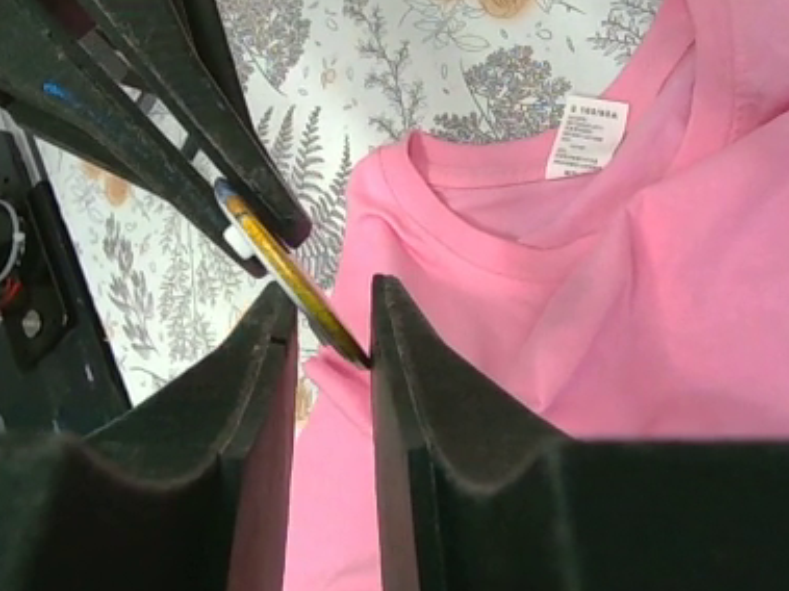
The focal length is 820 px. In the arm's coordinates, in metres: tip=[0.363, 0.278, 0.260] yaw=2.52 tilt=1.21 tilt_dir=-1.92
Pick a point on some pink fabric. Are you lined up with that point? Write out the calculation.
Pink fabric: pixel (781, 267)
Where the gripper would land if it went straight down: (679, 352)
Gap right in the image ~ 0.042 m
Gap up in the image ~ 0.032 m
Image right, in the arm's axes = (cos(yaw), sin(yaw)) = (cos(2.52), sin(2.52)) = (-0.813, 0.582)
Image up, in the arm's axes = (-sin(yaw), cos(yaw)) = (-0.582, -0.813)
Move = gap right * image right + gap up * image up = 0.042 * (-0.813, 0.582) + 0.032 * (-0.582, -0.813) = (-0.053, -0.002) m
Goal = tip + move = (0.363, 0.278) + (-0.053, -0.002) = (0.310, 0.276) m
Distance to move = sqrt((-0.053)**2 + (-0.002)**2) = 0.053 m
Lined up (within 0.02 m)? 0.053 >= 0.02, so no
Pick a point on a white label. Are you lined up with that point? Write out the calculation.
White label: pixel (590, 132)
Where the gripper would land if it went straight down: (679, 352)
Gap right in the image ~ -0.029 m
Gap up in the image ~ 0.100 m
Image right, in the arm's axes = (cos(yaw), sin(yaw)) = (cos(2.52), sin(2.52)) = (-0.813, 0.582)
Image up, in the arm's axes = (-sin(yaw), cos(yaw)) = (-0.582, -0.813)
Move = gap right * image right + gap up * image up = -0.029 * (-0.813, 0.582) + 0.100 * (-0.582, -0.813) = (-0.035, -0.098) m
Goal = tip + move = (0.363, 0.278) + (-0.035, -0.098) = (0.328, 0.180) m
Distance to move = sqrt((-0.035)**2 + (-0.098)**2) = 0.104 m
Lined up (within 0.02 m)? 0.104 >= 0.02, so no
